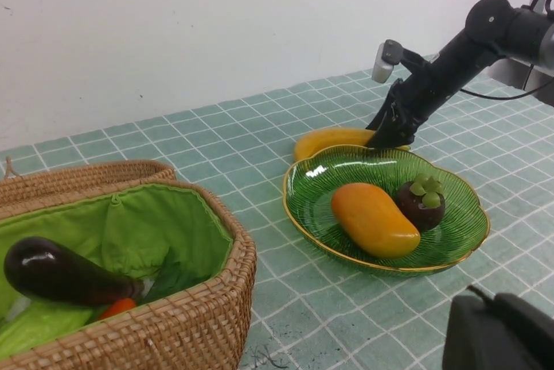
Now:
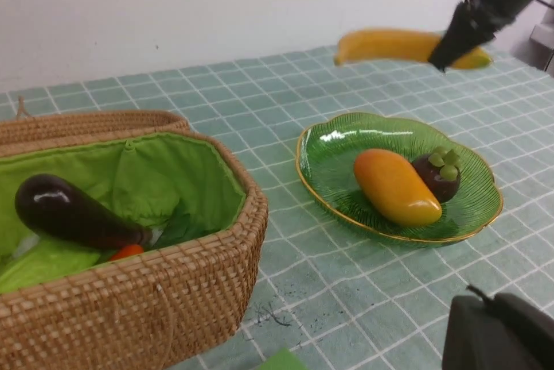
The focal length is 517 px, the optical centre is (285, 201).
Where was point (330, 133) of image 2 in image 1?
[315, 168]
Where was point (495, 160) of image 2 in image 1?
[480, 182]
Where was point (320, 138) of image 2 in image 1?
[306, 173]
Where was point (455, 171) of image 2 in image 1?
[437, 198]
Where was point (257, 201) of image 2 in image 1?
[244, 245]
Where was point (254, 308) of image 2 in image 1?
[250, 353]
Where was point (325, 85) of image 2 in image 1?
[308, 121]
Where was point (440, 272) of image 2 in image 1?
[434, 299]
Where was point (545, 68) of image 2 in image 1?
[523, 86]
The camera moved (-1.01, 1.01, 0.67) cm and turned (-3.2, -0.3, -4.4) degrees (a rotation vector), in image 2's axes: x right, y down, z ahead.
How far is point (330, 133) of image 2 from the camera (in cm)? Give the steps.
Match in image 1: (315, 168)
Lens distortion: small
Corrected for the turn = (315, 168) rotated by (3.2, 0.3, 4.4) degrees = (321, 141)
Parallax in x = 321 - 330 = -9 px, too small to triangulate
Depth ≈ 67.7 cm
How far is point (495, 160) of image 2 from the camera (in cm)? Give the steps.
Match in image 1: (480, 182)
Lens distortion: small
Corrected for the turn = (480, 182) rotated by (3.2, 0.3, 4.4) degrees = (486, 168)
Parallax in x = 486 - 495 = -9 px, too small to triangulate
Depth ≈ 73.9 cm
